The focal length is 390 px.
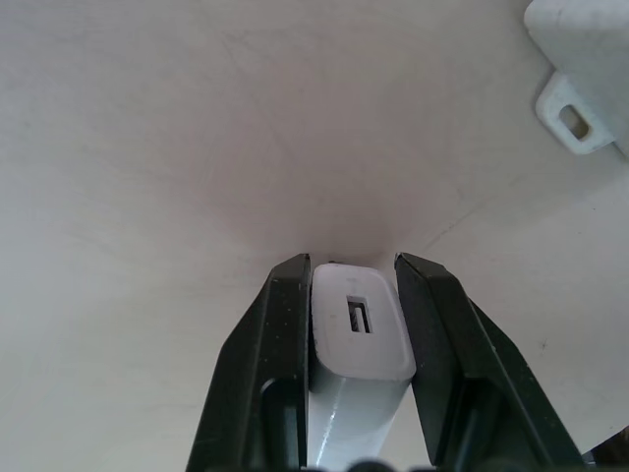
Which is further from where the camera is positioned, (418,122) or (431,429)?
(418,122)

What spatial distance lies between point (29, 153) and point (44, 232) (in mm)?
21

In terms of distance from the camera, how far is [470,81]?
0.085 m

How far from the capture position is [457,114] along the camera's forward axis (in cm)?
8.9

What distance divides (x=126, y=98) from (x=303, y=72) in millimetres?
38

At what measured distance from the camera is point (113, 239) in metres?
0.098

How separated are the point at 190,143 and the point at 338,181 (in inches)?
1.41

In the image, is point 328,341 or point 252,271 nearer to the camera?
point 328,341

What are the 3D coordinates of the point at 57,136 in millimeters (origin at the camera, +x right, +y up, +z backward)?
(-56, 22, -84)

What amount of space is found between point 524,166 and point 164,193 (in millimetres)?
89

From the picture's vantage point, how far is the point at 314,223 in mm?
102

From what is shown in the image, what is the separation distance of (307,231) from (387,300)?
1.13 inches

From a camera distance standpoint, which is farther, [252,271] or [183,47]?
[252,271]

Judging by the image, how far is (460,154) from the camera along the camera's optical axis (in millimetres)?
95

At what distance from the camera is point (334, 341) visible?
7.6 cm

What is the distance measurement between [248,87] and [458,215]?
0.208 feet

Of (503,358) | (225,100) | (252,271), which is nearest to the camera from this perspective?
(503,358)

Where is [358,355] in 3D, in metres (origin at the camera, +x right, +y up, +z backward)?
(0.008, -0.023, -0.075)

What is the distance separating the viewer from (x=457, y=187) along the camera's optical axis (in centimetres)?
10.0

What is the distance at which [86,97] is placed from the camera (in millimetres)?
81

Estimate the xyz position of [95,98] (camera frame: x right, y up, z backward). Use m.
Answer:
(-0.046, 0.029, -0.081)

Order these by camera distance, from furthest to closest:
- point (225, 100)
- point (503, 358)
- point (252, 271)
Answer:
point (252, 271), point (225, 100), point (503, 358)

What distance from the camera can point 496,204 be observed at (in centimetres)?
10.4
